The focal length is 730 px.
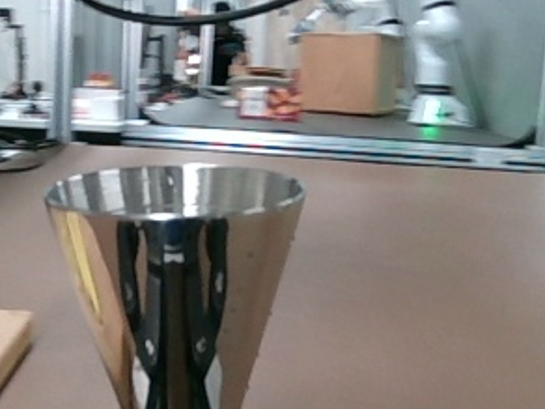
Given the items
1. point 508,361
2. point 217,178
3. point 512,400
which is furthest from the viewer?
point 508,361

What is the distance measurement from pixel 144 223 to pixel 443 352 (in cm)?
39.5

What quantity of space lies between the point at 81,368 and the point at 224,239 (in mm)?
323

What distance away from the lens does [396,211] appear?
3.126 feet

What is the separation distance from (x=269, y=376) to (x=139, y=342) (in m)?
0.309

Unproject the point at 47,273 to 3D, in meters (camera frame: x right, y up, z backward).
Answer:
(-0.184, -0.056, -0.581)

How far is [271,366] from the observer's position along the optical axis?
0.431m

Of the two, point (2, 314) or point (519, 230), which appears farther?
point (519, 230)

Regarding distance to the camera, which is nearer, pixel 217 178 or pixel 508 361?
pixel 217 178

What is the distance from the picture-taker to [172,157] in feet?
4.499

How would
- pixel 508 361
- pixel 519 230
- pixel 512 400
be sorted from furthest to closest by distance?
1. pixel 519 230
2. pixel 508 361
3. pixel 512 400

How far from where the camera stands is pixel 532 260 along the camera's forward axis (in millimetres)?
731

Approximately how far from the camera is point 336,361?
0.444m

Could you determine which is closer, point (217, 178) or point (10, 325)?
point (217, 178)

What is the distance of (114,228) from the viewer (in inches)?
4.38

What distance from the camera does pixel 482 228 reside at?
876mm

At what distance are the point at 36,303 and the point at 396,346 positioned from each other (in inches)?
9.87

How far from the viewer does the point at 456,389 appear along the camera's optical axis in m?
0.418

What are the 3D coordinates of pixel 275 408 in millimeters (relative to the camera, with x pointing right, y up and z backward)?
(1, -105, -376)

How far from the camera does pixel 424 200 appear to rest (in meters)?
1.053

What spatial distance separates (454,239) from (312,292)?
283mm

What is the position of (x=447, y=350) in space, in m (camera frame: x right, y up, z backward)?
(0.112, -0.094, -0.476)

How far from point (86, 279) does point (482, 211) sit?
930mm
